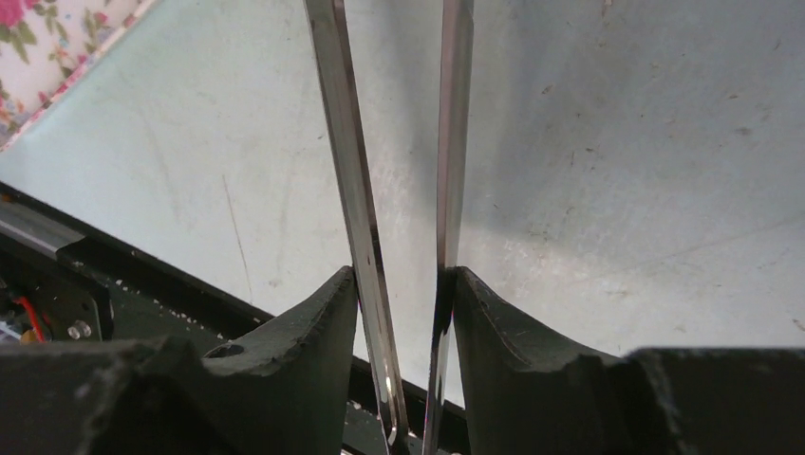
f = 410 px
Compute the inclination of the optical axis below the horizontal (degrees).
approximately 58°
